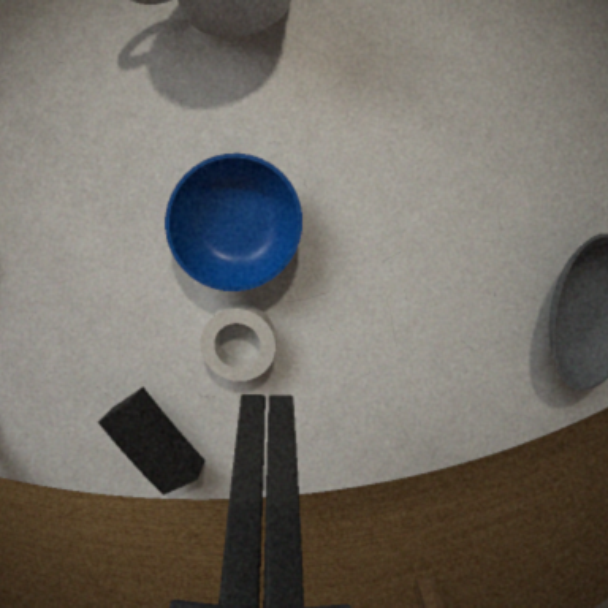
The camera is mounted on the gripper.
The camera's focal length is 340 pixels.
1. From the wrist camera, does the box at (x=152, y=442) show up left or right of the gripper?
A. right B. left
B. left
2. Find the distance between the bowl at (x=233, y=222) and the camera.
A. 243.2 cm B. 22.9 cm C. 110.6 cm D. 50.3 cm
B. 22.9 cm
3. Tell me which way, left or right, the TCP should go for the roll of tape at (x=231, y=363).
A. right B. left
B. left
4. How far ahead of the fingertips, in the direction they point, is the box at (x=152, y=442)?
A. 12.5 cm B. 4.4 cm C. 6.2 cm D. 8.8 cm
C. 6.2 cm
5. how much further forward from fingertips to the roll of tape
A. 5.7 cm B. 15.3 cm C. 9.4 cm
C. 9.4 cm
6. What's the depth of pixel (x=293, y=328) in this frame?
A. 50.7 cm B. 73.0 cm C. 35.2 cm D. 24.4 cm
D. 24.4 cm
